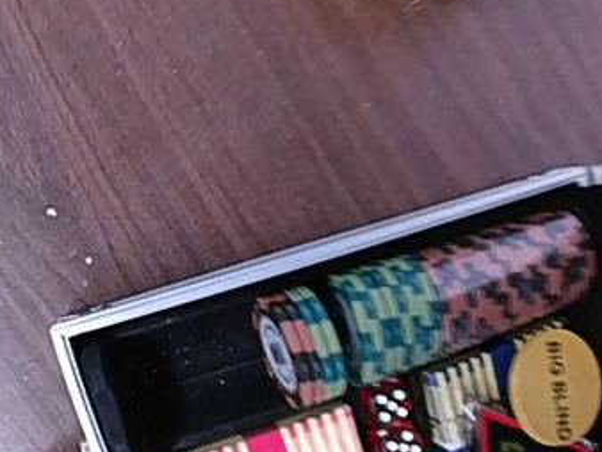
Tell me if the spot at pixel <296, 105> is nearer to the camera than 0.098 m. nope
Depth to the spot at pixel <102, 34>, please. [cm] 20.8 cm
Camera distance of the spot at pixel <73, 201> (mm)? 206 mm
